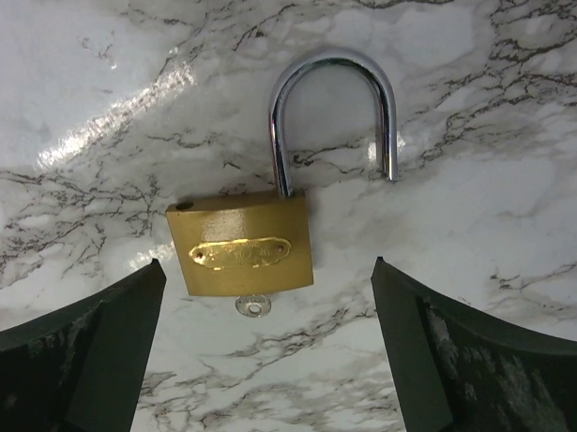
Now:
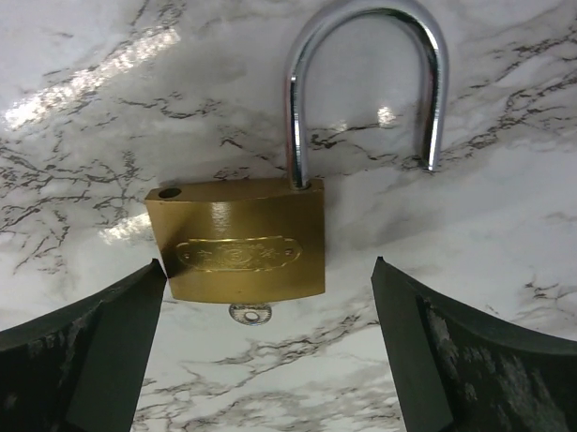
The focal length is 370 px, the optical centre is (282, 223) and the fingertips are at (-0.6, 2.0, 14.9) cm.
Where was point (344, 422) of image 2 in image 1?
[346, 414]
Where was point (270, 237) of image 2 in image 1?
[265, 238]
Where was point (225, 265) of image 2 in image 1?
[230, 263]
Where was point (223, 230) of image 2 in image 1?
[227, 233]
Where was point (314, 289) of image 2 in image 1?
[304, 280]
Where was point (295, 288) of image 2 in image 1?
[288, 280]
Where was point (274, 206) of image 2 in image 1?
[266, 212]
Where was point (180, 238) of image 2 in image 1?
[193, 242]
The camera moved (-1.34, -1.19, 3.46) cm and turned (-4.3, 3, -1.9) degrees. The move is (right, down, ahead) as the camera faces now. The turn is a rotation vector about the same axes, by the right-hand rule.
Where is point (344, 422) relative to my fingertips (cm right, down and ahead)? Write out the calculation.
Same point in image 1: (346, 414)
Lens distortion: small
Without the rotation = (346, 414) rotated by (4.3, -3, 1.9) degrees = (319, 380)
Disparity in y = 380 - 422 = -42 px
Pixels from centre = 380 - 223 = 157 px
Depth = (focal length × move down - pixels from centre × move ahead) / disparity = (370 × (-1.19) - 157 × 3.46) / (-42) = (-440.3 - 543.22) / (-42) = -983.52 / (-42) = 23.4 cm
Right of the camera = (x - centre x) × depth / focal length = (344 - 282) × 23.4 / 370 = 3.9 cm
Down from the camera = (y - centre y) × depth / focal length = (422 - 223) × 23.4 / 370 = 12.6 cm
From the fingertips = (right, down, depth) - fingertips = (3.9, 12.6, 23.4) - (-0.6, 2.0, 14.9) = (4.5, 10.6, 8.5) cm
Is that point where the fingertips would close? no
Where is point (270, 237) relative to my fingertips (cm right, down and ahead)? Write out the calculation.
Same point in image 1: (265, 238)
Lens distortion: small
Without the rotation = (265, 238) rotated by (4.3, -3, 1.9) degrees = (245, 209)
Disparity in y = 209 - 237 = -28 px
Pixels from centre = 209 - 223 = -14 px
Depth = (focal length × move down - pixels from centre × move ahead) / disparity = (370 × (-1.19) - (-14) × 3.46) / (-28) = (-440.3 - (-48.44)) / (-28) = -391.86 / (-28) = 14.0 cm
Right of the camera = (x - centre x) × depth / focal length = (270 - 282) × 14.0 / 370 = -0.5 cm
Down from the camera = (y - centre y) × depth / focal length = (237 - 223) × 14.0 / 370 = 0.5 cm
From the fingertips = (right, down, depth) - fingertips = (-0.5, 0.5, 14.0) - (-0.6, 2.0, 14.9) = (0.1, -1.5, -0.9) cm
Is that point where the fingertips would close? maybe
